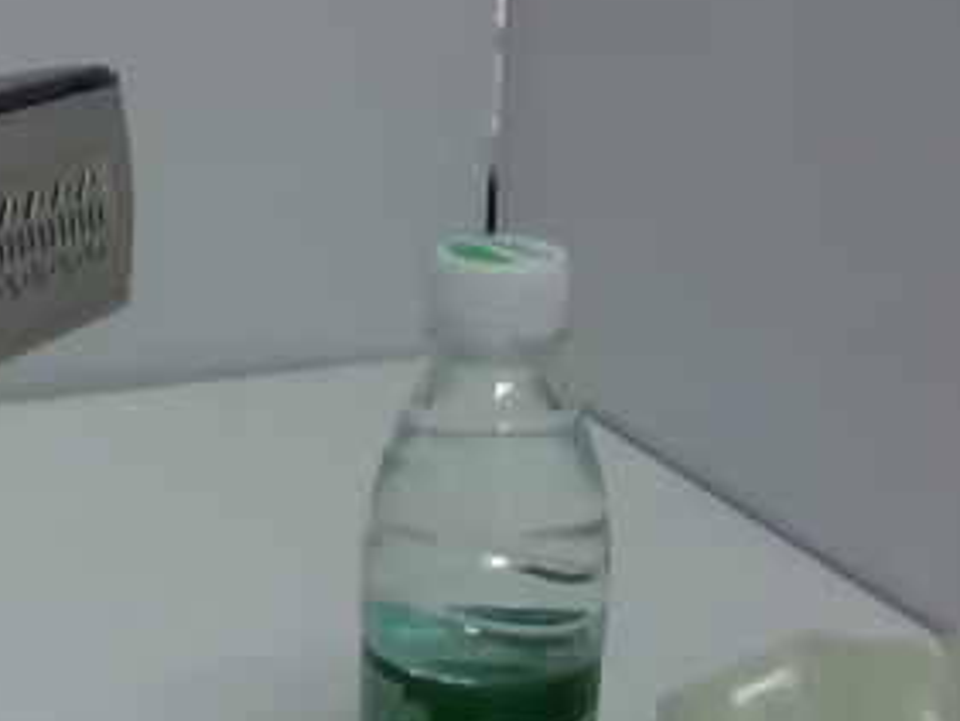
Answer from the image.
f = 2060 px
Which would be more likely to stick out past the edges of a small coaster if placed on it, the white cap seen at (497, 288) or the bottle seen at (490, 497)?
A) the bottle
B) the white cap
A
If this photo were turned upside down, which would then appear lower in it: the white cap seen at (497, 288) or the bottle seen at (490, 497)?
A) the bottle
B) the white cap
B
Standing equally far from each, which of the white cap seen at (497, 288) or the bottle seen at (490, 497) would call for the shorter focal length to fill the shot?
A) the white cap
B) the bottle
B
